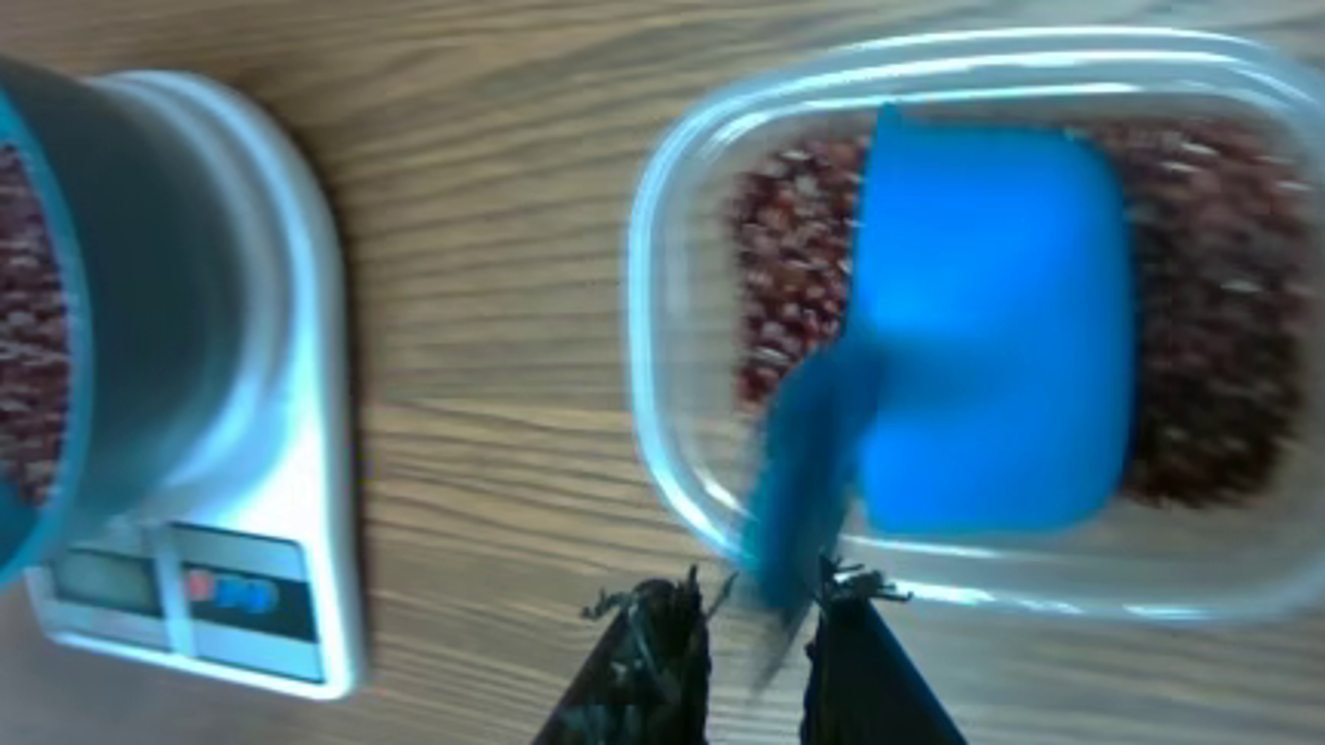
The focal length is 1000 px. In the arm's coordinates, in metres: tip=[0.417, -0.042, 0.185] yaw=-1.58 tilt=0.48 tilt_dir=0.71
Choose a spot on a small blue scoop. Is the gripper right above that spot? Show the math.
Small blue scoop: at (1019, 320)
Where the gripper would land: (996, 350)
Gap right in the picture ≈ 0.013 m
Gap up in the picture ≈ 0.019 m
Picture right, in the arm's axes = (cos(yaw), sin(yaw)) = (cos(-1.58), sin(-1.58)) = (-0.009, -1.000)
Picture up, in the arm's axes = (-sin(yaw), cos(yaw)) = (1.000, -0.009)
Move = gap right × picture right + gap up × picture up = 0.013 × (-0.009, -1.000) + 0.019 × (1.000, -0.009) = (0.019, -0.013) m
New position = tip + move = (0.417, -0.042) + (0.019, -0.013) = (0.436, -0.055) m
Length of the move = √(0.019² + (-0.013)²) = 0.023 m
Lined up (within 0.02 m)? 0.023 ≥ 0.02, so no
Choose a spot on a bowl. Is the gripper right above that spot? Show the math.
Bowl: at (1246, 562)
Where the gripper would land: (996, 350)
Gap right in the picture ≈ 0.057 m
Gap up in the picture ≈ -0.029 m
Picture right, in the arm's axes = (cos(yaw), sin(yaw)) = (cos(-1.58), sin(-1.58)) = (-0.009, -1.000)
Picture up, in the arm's axes = (-sin(yaw), cos(yaw)) = (1.000, -0.009)
Move = gap right × picture right + gap up × picture up = 0.057 × (-0.009, -1.000) + (-0.029) × (1.000, -0.009) = (-0.030, -0.057) m
New position = tip + move = (0.417, -0.042) + (-0.030, -0.057) = (0.387, -0.099) m
Length of the move = √((-0.030)² + (-0.057)²) = 0.064 m
Lined up (within 0.02 m)? 0.064 ≥ 0.02, so no
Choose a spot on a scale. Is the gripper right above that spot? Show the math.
Scale: at (210, 587)
Where the gripper would land: (996, 350)
Gap right in the picture ≈ -0.276 m
Gap up in the picture ≈ -0.102 m
Picture right, in the arm's axes = (cos(yaw), sin(yaw)) = (cos(-1.58), sin(-1.58)) = (-0.009, -1.000)
Picture up, in the arm's axes = (-sin(yaw), cos(yaw)) = (1.000, -0.009)
Move = gap right × picture right + gap up × picture up = -0.276 × (-0.009, -1.000) + (-0.102) × (1.000, -0.009) = (-0.100, 0.277) m
New position = tip + move = (0.417, -0.042) + (-0.100, 0.277) = (0.317, 0.235) m
Length of the move = √((-0.100)² + 0.277²) = 0.294 m
Lined up (within 0.02 m)? 0.294 ≥ 0.02, so no
